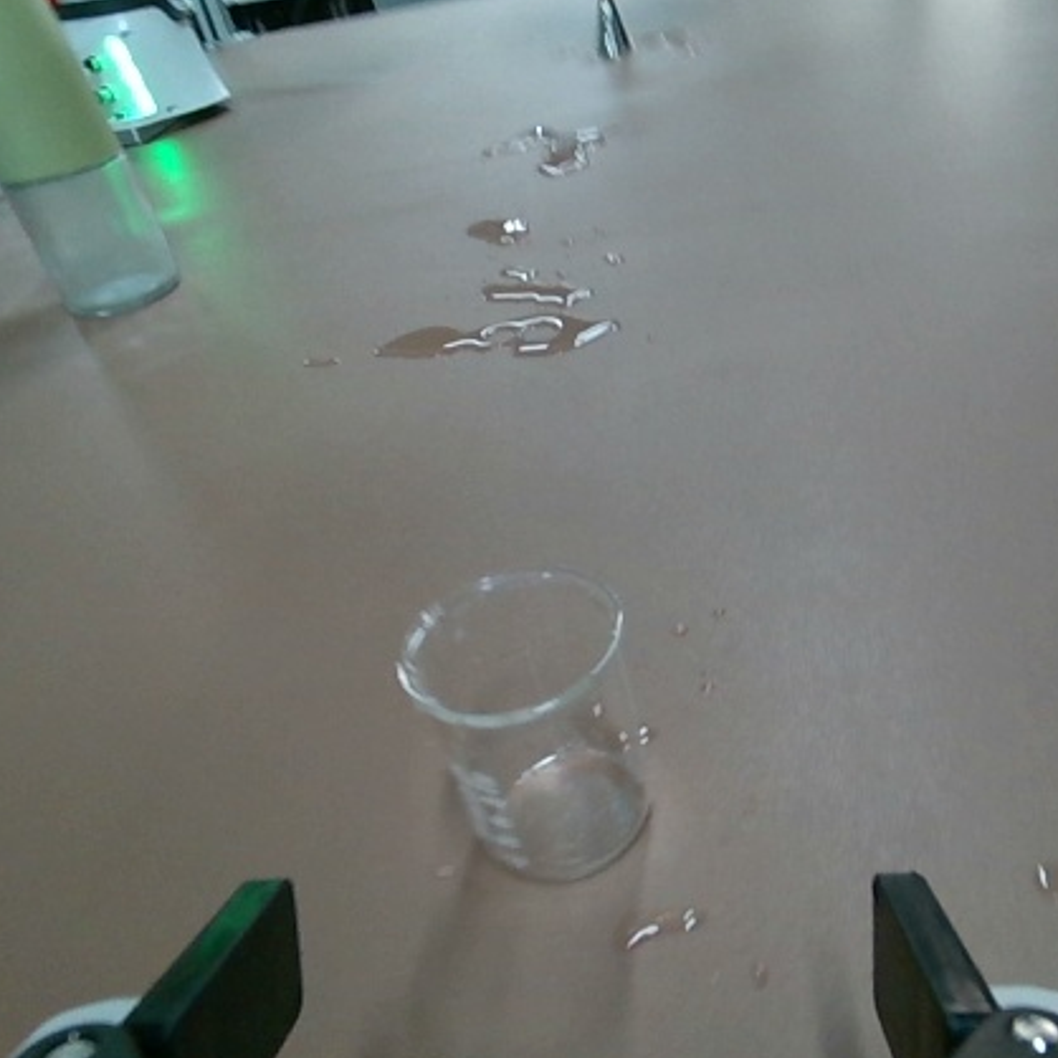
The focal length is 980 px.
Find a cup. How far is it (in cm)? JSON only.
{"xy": [510, 664], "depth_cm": 30.0}
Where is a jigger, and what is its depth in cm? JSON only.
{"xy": [616, 44], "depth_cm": 104.8}
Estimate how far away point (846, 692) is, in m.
0.27
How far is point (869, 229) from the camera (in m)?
0.54
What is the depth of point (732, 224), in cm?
58.1
